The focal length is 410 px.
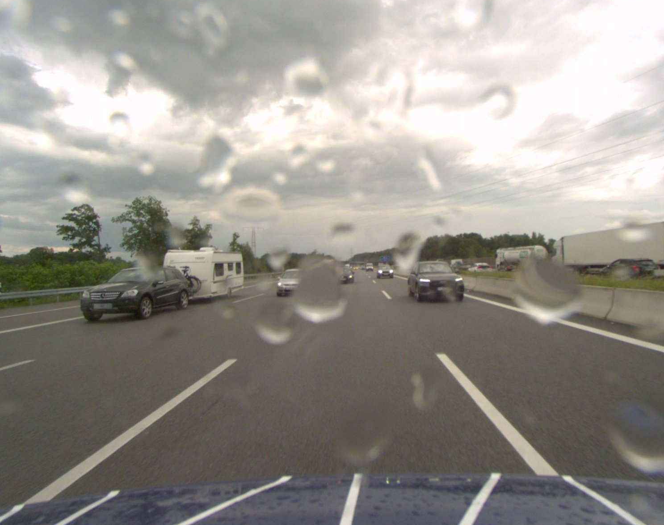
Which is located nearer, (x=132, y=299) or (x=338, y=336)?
(x=338, y=336)

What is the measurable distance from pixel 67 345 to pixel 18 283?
1959cm

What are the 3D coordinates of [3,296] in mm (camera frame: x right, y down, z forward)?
(-16400, 1758, 21679)

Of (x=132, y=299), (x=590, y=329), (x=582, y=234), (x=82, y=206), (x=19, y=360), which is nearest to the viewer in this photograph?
(x=19, y=360)

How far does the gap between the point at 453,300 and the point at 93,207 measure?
5491 centimetres

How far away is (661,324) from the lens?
311 inches

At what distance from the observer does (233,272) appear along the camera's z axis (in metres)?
22.3

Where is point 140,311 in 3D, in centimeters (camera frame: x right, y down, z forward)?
(-605, 156, 1346)

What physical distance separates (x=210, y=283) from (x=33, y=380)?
40.7ft

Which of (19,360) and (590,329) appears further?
(590,329)

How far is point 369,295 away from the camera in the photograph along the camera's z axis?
71.0ft

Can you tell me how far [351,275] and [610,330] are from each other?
27487mm

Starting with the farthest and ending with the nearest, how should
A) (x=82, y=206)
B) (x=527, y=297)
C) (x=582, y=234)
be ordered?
1. (x=82, y=206)
2. (x=582, y=234)
3. (x=527, y=297)

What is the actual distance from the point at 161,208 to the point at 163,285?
47.8 m

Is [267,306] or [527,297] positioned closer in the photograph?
[527,297]

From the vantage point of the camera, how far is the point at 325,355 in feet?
24.8

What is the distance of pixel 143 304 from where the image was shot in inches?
538

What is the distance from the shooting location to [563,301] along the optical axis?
39.7 ft

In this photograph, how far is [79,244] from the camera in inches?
2154

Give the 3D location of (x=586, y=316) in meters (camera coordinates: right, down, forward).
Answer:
(6.96, 1.49, 10.57)

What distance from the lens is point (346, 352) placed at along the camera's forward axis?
25.4ft

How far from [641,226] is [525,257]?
105ft

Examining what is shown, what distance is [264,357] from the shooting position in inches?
299
